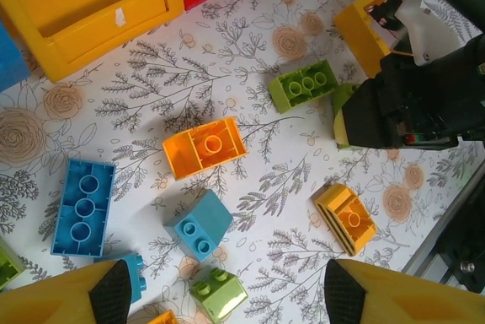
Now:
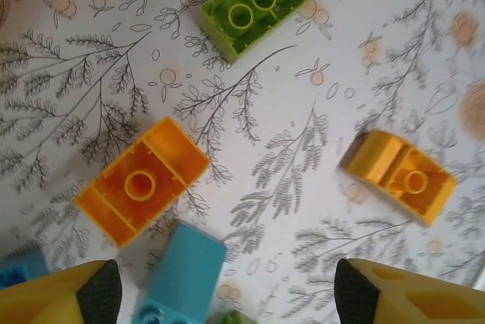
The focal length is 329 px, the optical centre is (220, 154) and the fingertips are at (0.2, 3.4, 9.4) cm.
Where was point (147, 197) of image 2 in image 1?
[215, 151]
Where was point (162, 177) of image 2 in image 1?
[226, 145]
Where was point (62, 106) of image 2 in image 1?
[165, 91]
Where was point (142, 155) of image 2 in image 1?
[220, 128]
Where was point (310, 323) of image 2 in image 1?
[265, 300]
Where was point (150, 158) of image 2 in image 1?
[223, 132]
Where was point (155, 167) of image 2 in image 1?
[223, 139]
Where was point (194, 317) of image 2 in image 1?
[212, 240]
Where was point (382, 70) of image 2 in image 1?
[346, 153]
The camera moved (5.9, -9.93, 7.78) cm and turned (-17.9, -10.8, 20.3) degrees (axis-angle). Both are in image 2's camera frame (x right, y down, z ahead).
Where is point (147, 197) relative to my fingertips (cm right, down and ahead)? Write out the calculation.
Match in image 1: (215, 151)
Lens distortion: small
Without the rotation = (215, 151) rotated by (17.9, 10.8, -20.3) degrees = (258, 36)
Disparity in y = 36 - 197 = -161 px
Pixels from centre = 36 - 154 = -118 px
Depth = (focal length × move down - pixels from centre × move ahead) / disparity = (329 × (-9.93) - (-118) × 7.78) / (-161) = (-3266.97 - (-918.04)) / (-161) = -2348.93 / (-161) = 14.6 cm
Right of the camera = (x - centre x) × depth / focal length = (147 - 220) × 14.6 / 329 = -3.2 cm
Down from the camera = (y - centre y) × depth / focal length = (197 - 154) × 14.6 / 329 = 1.9 cm
From the fingertips = (right, down, depth) - fingertips = (-3.2, 1.9, 14.6) - (0.2, 3.4, 9.4) = (-3.4, -1.5, 5.2) cm
Between the fingers? no
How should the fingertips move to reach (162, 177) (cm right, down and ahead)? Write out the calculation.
Match in image 1: (226, 145)
Lens distortion: small
Without the rotation = (226, 145) rotated by (17.9, 10.8, -20.3) degrees = (267, 25)
Disparity in y = 25 - 177 = -152 px
Pixels from centre = 25 - 154 = -129 px
Depth = (focal length × move down - pixels from centre × move ahead) / disparity = (329 × (-9.93) - (-129) × 7.78) / (-152) = (-3266.97 - (-1003.62)) / (-152) = -2263.35 / (-152) = 14.9 cm
Right of the camera = (x - centre x) × depth / focal length = (162 - 220) × 14.9 / 329 = -2.6 cm
Down from the camera = (y - centre y) × depth / focal length = (177 - 154) × 14.9 / 329 = 1.0 cm
From the fingertips = (right, down, depth) - fingertips = (-2.6, 1.0, 14.9) - (0.2, 3.4, 9.4) = (-2.8, -2.4, 5.5) cm
Between the fingers? no
